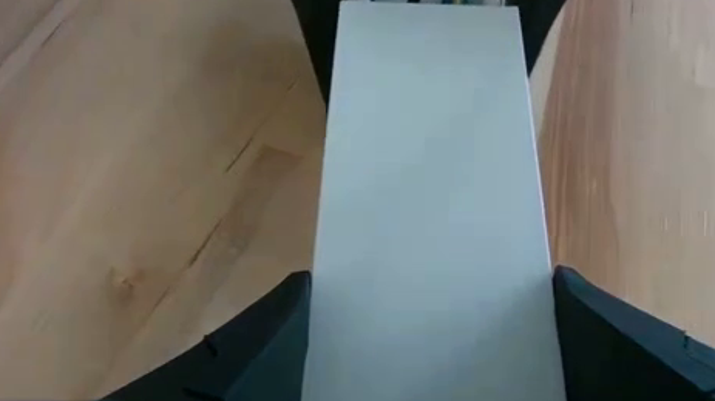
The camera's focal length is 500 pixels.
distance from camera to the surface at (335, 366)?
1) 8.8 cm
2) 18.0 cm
1) 8.8 cm
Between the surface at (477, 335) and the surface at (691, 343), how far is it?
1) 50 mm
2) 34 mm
2) 34 mm
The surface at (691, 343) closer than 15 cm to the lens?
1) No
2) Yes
2) Yes
